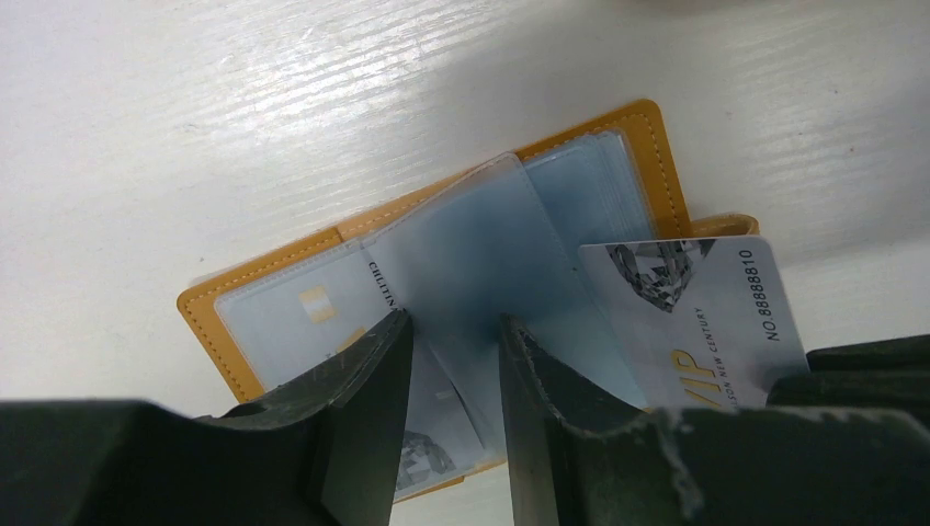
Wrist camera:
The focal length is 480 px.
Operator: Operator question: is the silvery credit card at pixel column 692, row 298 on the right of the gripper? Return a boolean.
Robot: true
